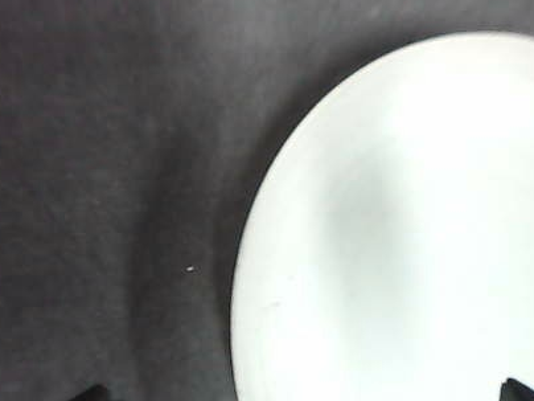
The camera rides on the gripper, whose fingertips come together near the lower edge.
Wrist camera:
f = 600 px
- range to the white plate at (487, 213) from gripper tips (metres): 0.131
